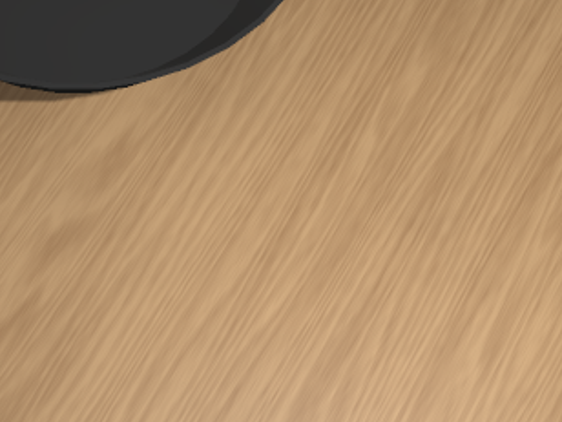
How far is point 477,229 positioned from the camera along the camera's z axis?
820 millimetres

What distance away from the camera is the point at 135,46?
83.6cm

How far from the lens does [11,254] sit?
78.5 centimetres

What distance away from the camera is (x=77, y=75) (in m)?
0.82
